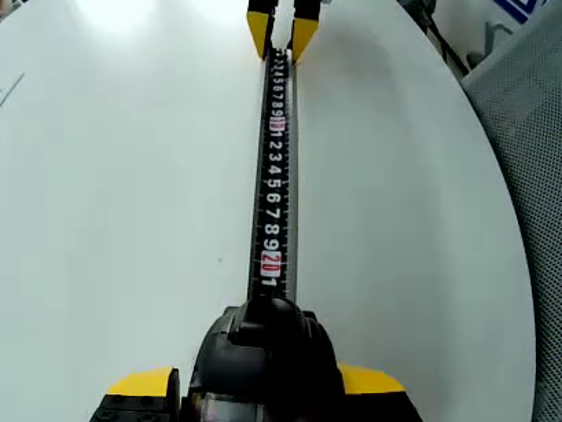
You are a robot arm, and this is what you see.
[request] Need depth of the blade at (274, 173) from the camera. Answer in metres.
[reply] 0.187 metres
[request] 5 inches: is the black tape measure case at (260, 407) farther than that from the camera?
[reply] No
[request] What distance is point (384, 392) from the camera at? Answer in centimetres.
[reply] 7.6 centimetres
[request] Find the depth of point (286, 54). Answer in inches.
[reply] 9.8 inches
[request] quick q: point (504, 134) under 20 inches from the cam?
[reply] Yes
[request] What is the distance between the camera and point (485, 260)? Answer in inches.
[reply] 6.8 inches
